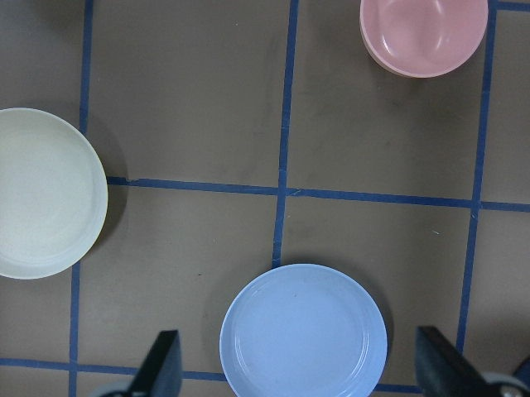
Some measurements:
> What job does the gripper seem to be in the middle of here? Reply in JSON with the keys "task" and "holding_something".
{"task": "possibly picking up or arranging dishes", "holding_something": false}
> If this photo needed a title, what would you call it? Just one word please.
Tableware
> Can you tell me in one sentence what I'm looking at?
A pale blue plate, a white dish and a pink bowl sit apart on a greyish-brown surface marked with a grid of blue lines, with dark gripper fingers showing at the bottom edge.
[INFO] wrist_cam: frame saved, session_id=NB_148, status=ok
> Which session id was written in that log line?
The session id in the log line is NB_148.
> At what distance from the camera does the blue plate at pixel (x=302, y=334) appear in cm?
The depth is 48.6 cm.
